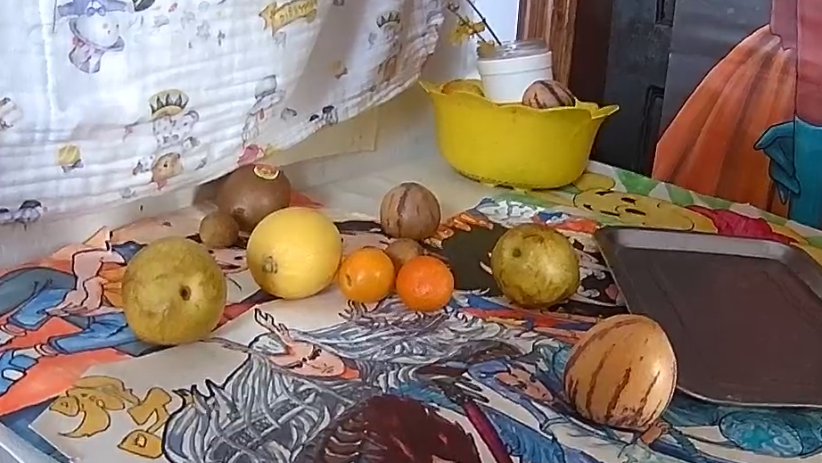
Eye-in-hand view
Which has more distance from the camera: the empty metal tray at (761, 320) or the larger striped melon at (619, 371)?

Farther: the empty metal tray

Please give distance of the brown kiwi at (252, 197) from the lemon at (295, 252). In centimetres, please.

Roughly 13.6 cm.

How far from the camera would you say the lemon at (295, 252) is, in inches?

About 14.3 in.

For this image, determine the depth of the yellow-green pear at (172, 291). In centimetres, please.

29.4 cm.

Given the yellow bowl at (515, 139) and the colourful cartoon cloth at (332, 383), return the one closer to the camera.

The nearer one is the colourful cartoon cloth.

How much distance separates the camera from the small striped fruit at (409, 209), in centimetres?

It's 49.6 cm away.

